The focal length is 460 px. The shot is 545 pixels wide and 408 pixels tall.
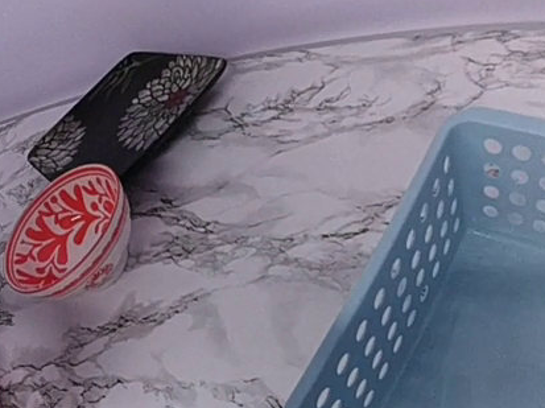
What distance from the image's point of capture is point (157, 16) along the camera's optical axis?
1.602 feet

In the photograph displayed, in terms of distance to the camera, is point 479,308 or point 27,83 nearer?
point 479,308

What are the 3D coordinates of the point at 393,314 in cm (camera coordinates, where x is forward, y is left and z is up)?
(19.0, -5.3, -4.8)

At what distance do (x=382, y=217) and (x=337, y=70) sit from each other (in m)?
0.174

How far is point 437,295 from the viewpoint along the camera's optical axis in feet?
0.760

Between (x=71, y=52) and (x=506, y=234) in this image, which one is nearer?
(x=506, y=234)

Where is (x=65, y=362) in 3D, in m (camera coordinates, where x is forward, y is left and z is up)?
(0.298, 0.153, -0.116)

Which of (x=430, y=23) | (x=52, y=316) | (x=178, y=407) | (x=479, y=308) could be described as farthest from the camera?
(x=430, y=23)

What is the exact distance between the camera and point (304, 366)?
0.238 metres

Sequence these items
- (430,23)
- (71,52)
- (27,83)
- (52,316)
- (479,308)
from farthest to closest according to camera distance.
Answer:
(27,83)
(71,52)
(430,23)
(52,316)
(479,308)

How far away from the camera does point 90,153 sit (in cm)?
44.7

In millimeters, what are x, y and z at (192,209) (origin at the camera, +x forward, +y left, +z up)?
(350, 62, -4)

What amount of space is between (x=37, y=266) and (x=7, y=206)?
205 mm

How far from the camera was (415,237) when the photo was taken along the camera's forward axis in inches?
7.35

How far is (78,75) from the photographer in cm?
59.4

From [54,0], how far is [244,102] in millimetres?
306

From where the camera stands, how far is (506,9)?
377 millimetres

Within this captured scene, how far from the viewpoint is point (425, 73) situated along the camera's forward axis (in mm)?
356

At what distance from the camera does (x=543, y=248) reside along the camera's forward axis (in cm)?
22.4

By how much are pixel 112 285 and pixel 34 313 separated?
87 mm

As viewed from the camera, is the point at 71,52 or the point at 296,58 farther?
the point at 71,52

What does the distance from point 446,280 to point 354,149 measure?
0.128 meters

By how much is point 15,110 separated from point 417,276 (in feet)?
2.403
